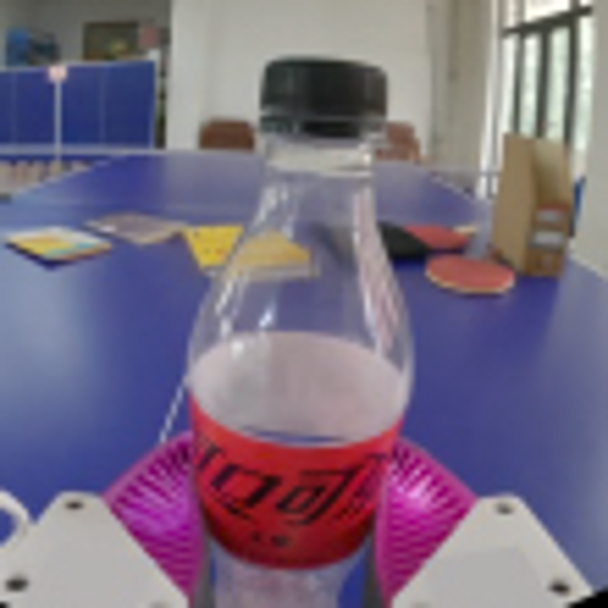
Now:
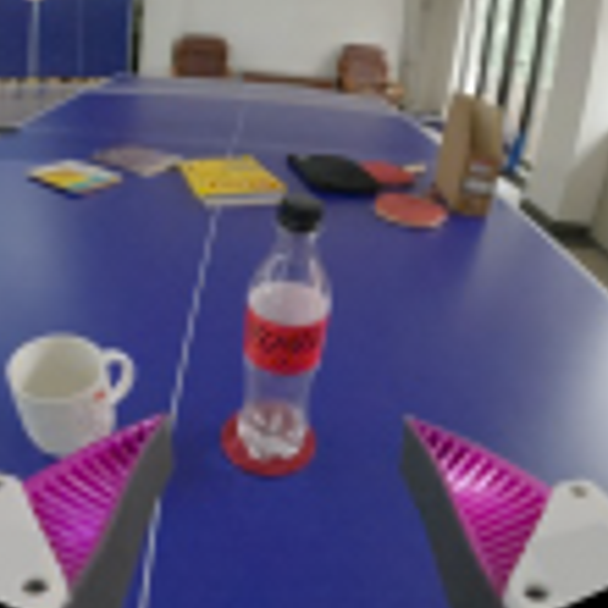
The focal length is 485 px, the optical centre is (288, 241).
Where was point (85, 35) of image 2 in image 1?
[110, 119]
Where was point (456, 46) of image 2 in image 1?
[485, 116]
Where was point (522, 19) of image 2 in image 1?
[550, 79]
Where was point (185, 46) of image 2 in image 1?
[211, 130]
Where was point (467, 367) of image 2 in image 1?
[589, 483]
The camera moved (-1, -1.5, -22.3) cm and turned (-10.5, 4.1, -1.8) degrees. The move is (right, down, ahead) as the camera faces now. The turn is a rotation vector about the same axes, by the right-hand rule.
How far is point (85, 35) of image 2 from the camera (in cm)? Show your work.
In image 1: (110, 119)
Lens distortion: too large to triangulate
Estimated depth ≈ 572.4 cm
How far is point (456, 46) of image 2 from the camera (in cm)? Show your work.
In image 1: (485, 116)
Lens distortion: too large to triangulate
Estimated depth ≈ 584.2 cm
